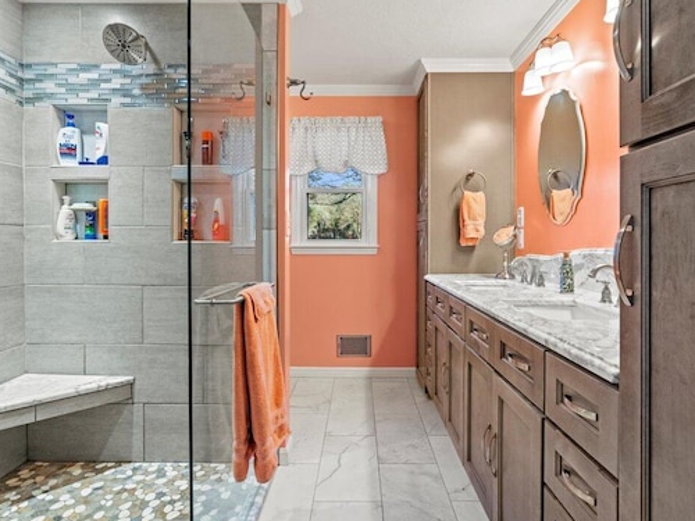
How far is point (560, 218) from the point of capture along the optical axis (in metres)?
2.44

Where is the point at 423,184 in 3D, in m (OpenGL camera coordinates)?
(0.59, 0.60, -3.38)

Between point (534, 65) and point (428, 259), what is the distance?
1.44 metres

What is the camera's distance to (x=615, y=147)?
1.92 m

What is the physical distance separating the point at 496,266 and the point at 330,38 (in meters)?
1.98

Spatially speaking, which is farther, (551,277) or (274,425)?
(551,277)

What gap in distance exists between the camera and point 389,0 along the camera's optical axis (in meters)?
2.33

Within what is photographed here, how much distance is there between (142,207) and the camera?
2081 mm

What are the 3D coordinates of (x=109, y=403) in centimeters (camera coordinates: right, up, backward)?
(-113, -68, -210)

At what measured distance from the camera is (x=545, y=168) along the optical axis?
8.64 ft

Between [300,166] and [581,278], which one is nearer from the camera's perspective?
[581,278]

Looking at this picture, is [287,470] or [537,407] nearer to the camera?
[537,407]

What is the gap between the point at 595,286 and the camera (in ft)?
6.71

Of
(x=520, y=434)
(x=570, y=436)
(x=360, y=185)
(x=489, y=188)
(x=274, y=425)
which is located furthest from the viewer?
(x=360, y=185)

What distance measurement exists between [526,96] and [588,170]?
946 mm

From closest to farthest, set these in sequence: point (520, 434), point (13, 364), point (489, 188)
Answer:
1. point (520, 434)
2. point (13, 364)
3. point (489, 188)

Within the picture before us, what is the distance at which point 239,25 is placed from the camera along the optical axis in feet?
5.96

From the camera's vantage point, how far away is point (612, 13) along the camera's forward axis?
69.1 inches

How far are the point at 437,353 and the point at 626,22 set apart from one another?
2.28 meters

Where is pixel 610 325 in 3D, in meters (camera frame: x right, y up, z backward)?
(0.85, -0.21, -1.40)

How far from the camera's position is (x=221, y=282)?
1522 millimetres

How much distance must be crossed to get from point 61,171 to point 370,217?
2279 mm

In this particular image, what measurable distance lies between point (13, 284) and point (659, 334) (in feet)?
8.01
